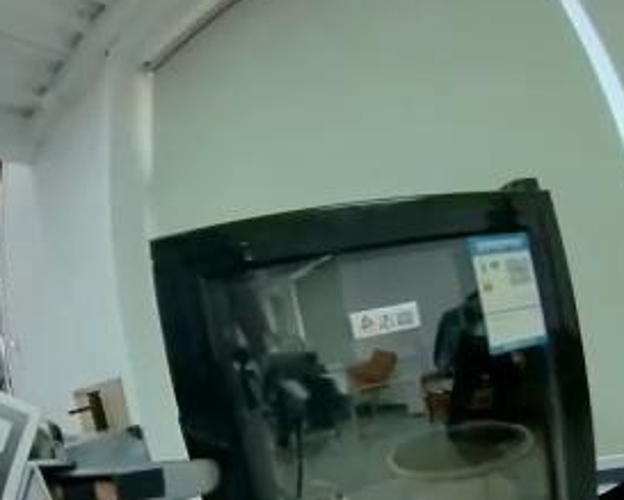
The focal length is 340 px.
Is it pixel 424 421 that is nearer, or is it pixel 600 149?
pixel 424 421

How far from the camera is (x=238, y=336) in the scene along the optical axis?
0.894 feet

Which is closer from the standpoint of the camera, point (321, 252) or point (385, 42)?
point (321, 252)

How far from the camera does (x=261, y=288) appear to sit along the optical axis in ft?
0.93

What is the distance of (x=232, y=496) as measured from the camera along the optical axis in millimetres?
234

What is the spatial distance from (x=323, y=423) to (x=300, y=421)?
0.02 metres

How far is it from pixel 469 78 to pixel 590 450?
0.99 m

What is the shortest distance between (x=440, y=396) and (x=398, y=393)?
38mm

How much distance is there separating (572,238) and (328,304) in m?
0.76

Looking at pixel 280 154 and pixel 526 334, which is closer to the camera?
pixel 526 334

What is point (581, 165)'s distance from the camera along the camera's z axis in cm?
72.7

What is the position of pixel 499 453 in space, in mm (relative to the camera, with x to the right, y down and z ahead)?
(169, 179, 244)

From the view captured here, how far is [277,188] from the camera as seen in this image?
48.72 inches

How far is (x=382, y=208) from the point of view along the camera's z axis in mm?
297

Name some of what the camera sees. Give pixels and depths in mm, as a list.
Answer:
- glossy door [380,382]: 262 mm

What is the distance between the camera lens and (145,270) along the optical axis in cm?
151.8

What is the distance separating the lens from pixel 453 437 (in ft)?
0.82

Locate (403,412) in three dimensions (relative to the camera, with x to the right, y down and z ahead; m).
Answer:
(0.074, 0.133, 0.256)
